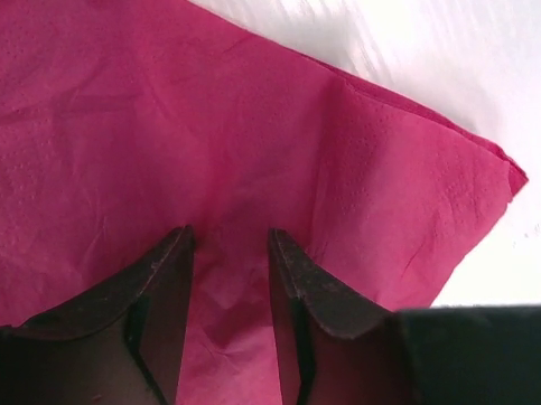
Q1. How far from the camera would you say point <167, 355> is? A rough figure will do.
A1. 111 mm

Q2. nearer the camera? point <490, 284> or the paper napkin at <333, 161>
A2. the paper napkin at <333, 161>

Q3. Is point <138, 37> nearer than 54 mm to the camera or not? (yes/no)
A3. no

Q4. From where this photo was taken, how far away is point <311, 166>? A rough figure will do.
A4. 137 mm

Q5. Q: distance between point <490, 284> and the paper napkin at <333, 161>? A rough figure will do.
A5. 73 mm

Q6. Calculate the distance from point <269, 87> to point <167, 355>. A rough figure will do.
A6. 81 mm

